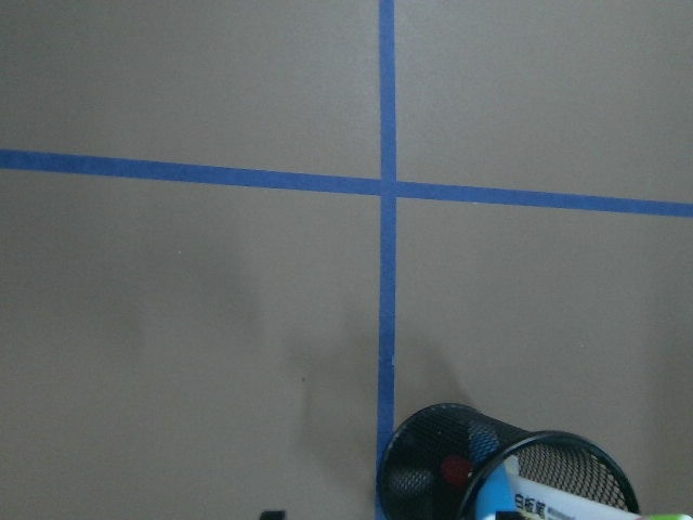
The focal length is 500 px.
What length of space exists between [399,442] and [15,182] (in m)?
0.24

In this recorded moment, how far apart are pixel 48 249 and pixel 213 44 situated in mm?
143

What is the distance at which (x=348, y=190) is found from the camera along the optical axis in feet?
0.97

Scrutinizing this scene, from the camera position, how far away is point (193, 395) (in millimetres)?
262

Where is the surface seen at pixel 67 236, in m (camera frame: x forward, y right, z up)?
(0.255, -0.143, 0.011)

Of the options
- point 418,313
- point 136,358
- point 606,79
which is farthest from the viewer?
point 606,79

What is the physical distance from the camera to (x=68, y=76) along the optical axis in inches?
10.39

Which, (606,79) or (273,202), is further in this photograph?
(606,79)

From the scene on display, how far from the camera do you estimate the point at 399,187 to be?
30.4cm

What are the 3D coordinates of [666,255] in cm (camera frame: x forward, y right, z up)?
(34.8, 22.3, 0.2)

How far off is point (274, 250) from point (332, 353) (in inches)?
2.63

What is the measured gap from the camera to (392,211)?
301 millimetres

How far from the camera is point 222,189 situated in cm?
27.7

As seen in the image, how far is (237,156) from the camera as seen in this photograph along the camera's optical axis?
281 mm

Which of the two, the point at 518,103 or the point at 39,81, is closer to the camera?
the point at 39,81

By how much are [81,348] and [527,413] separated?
0.843ft

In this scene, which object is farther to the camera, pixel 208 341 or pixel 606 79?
pixel 606 79

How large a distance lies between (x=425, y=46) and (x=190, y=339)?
22.9cm

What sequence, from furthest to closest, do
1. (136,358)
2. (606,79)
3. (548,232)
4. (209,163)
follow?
(606,79), (548,232), (209,163), (136,358)

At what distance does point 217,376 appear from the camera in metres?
0.27

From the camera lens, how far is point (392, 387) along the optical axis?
0.948ft

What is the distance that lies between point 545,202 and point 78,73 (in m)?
0.29

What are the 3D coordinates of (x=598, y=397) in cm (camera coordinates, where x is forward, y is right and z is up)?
(32.2, 16.2, -9.0)
